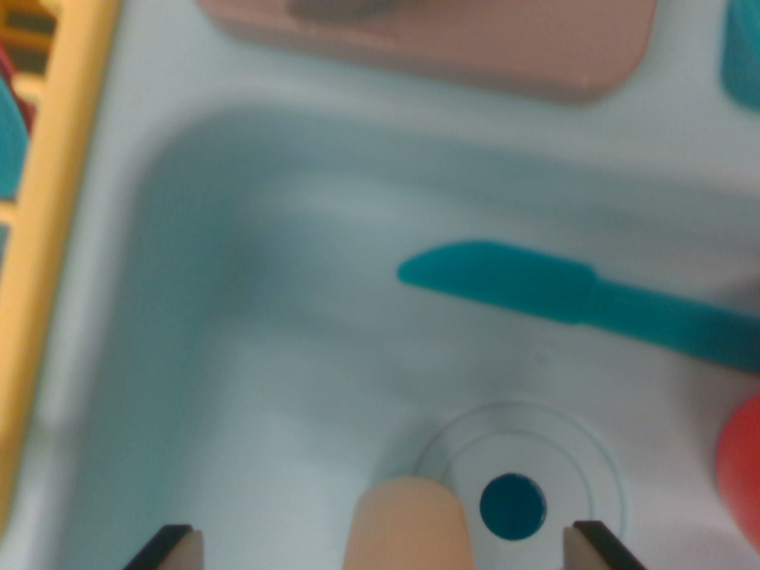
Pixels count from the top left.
Prompt: Suppose a fan blew on the pale sink at (238, 392) from the side that faces the centre of the picture. Which way would it get pushed, left or right?
Response: left

Prompt: If this photo were cropped to just its right half, would most of the pale sink at (238, 392) survive the crop?
Response: no

